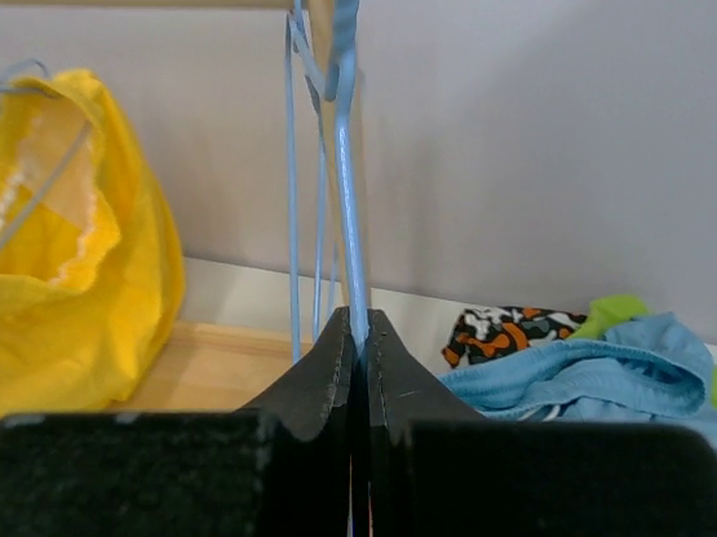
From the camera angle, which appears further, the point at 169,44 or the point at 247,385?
the point at 247,385

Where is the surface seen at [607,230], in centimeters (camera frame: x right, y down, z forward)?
(31.9, -4.9, 64.6)

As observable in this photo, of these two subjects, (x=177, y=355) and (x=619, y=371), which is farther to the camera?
(x=177, y=355)

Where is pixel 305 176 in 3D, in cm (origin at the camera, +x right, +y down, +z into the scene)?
(-7.2, -12.5, 69.3)

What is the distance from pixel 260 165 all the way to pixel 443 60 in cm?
28.6

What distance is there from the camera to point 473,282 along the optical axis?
29.96 inches

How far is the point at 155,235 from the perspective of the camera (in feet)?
2.083

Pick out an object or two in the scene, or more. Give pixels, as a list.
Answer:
- blue hanger (344,142)

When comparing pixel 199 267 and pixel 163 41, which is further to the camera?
pixel 199 267

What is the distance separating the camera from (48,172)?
505 mm

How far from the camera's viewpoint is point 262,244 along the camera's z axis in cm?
80.8

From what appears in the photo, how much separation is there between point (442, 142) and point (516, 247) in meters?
0.188

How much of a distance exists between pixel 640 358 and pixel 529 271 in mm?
235

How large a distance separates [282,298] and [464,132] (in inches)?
17.01

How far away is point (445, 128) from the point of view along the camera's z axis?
0.602m

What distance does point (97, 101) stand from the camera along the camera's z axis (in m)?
0.542

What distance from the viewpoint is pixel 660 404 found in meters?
0.489

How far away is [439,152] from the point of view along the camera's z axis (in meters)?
0.625
